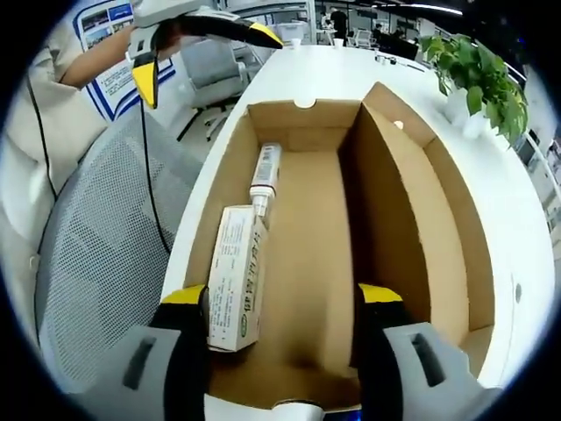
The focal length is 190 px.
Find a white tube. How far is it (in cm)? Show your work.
Position in the image: (266, 175)
Endpoints: (251, 182), (275, 185)
Span in the image = √((275 − 251)² + (185 − 182)²) = 24 px
Actual span ≈ 2.8 cm
Depth = focal length × actual span / span in the image = 190 × 2.8 / 24 = 22.2 cm
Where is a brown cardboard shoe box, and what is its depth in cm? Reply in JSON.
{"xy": [374, 208], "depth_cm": 17.2}
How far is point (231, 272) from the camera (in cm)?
12.6
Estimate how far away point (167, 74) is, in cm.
126.4
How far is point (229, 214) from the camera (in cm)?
15.4
